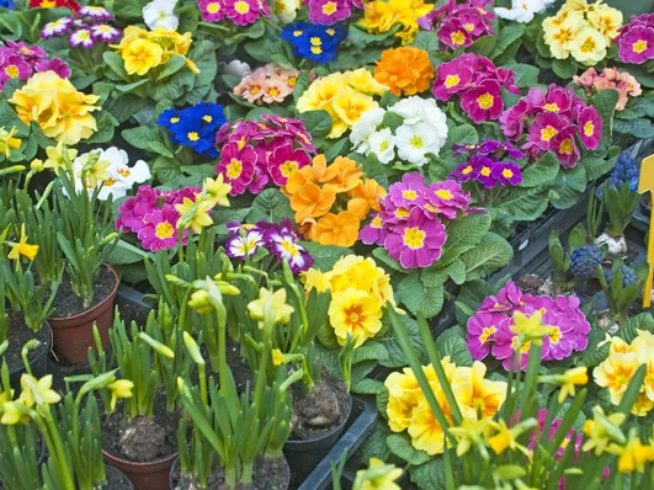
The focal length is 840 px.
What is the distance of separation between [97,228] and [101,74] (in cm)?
110

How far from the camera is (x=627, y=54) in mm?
3014

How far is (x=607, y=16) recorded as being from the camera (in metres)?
3.07

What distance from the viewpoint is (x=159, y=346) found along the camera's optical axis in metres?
1.35

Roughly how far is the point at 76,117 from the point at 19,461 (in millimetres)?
1504

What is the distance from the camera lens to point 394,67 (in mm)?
2848

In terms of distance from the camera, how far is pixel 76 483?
4.79 feet

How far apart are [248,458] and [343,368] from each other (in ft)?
1.28

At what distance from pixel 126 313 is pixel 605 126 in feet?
5.37

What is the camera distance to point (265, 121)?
2494 mm

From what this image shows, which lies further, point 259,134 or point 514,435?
point 259,134

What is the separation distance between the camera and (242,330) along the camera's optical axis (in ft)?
5.74

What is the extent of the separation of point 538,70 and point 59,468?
223cm

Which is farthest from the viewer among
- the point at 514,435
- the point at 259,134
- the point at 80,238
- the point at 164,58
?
the point at 164,58

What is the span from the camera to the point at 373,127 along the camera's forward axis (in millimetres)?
2551

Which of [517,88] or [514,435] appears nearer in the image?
[514,435]

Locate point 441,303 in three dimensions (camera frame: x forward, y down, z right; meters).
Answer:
(2.05, 0.14, 0.28)

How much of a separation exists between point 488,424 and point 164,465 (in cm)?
68

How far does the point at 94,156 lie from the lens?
2008 millimetres

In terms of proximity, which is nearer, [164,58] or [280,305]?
[280,305]

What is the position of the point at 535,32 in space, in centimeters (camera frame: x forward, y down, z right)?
(317, -80, 79)

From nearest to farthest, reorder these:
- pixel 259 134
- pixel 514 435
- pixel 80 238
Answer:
pixel 514 435 → pixel 80 238 → pixel 259 134

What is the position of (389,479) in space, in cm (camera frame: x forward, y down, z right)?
(111, 31, 8)
